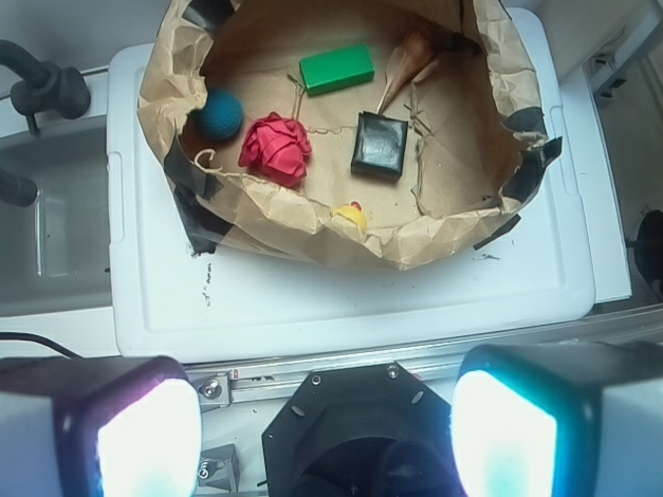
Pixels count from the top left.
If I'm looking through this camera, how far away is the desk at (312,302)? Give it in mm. 293
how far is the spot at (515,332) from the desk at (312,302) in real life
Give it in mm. 175
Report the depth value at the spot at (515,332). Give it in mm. 296
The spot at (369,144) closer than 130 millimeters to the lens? no
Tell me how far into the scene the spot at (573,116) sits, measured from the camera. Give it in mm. 318
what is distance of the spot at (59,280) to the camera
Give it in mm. 300
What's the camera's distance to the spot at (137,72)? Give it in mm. 311
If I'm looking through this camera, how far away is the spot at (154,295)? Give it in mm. 290
